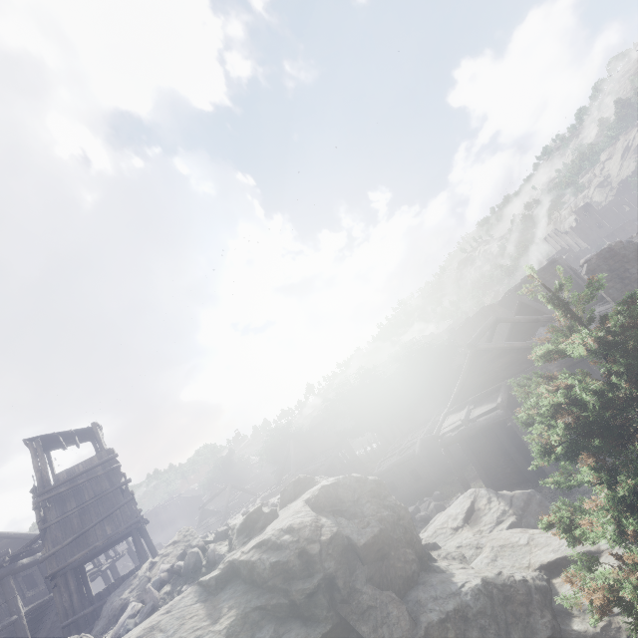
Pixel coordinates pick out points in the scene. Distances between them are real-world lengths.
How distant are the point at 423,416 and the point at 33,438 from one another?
145ft

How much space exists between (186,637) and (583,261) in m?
22.3

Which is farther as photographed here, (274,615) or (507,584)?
(507,584)

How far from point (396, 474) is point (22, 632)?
76.5ft

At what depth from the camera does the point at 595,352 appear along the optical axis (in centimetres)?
403

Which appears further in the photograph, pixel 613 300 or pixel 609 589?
pixel 613 300

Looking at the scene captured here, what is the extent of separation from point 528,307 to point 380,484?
24689 mm

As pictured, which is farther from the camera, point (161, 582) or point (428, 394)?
point (428, 394)

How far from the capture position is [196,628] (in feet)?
23.8

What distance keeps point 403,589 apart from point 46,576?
1481 centimetres

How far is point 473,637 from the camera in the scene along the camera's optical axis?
285 inches

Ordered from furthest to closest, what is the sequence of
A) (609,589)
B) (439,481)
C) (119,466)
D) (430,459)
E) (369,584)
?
(430,459) → (439,481) → (119,466) → (369,584) → (609,589)

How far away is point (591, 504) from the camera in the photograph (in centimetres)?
404

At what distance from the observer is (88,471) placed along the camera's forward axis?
51.9 ft

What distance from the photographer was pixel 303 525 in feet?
28.0

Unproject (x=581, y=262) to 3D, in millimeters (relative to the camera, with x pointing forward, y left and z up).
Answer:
(17250, -14204, 3046)

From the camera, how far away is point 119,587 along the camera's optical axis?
13.2 metres

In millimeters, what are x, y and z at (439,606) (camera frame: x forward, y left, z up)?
(7660, -2885, -6906)

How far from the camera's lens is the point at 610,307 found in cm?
1858

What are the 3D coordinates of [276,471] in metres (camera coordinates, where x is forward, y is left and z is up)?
(46.97, 6.24, -22.38)

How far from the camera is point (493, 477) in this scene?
62.4 feet

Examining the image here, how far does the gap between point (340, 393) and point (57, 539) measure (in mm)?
34165

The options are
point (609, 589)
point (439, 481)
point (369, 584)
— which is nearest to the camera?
point (609, 589)
